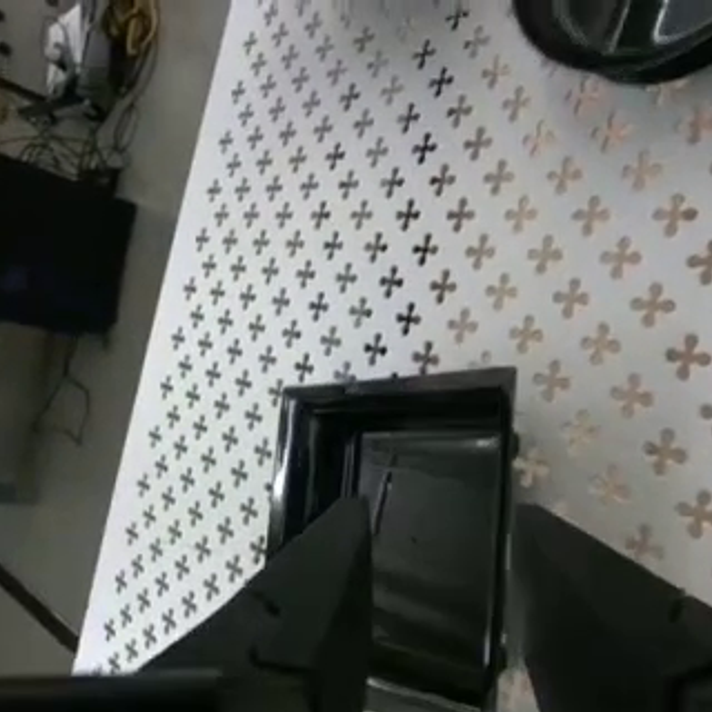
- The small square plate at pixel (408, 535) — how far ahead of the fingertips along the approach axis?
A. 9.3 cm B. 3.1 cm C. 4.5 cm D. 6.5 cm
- B.
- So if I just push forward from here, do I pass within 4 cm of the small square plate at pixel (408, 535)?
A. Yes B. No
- A.
